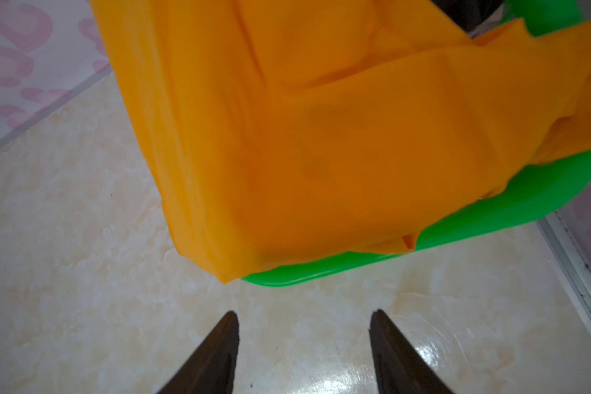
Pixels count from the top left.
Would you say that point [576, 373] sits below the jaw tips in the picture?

Yes.

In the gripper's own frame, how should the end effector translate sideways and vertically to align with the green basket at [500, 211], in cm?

Right 11.3cm / up 2.5cm.

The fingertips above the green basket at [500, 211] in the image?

No.

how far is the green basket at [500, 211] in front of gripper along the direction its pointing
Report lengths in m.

0.045m.

